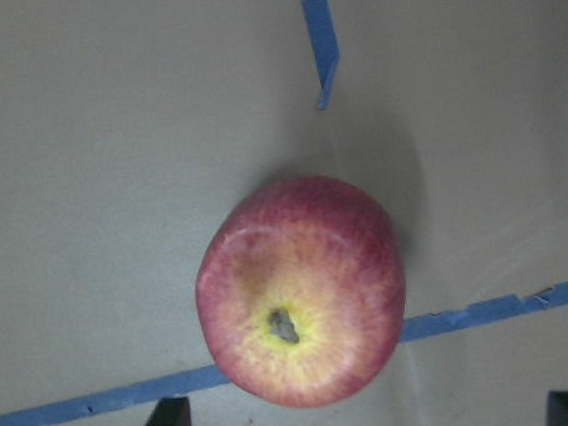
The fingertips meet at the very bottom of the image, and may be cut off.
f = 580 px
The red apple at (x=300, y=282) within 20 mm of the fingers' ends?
no
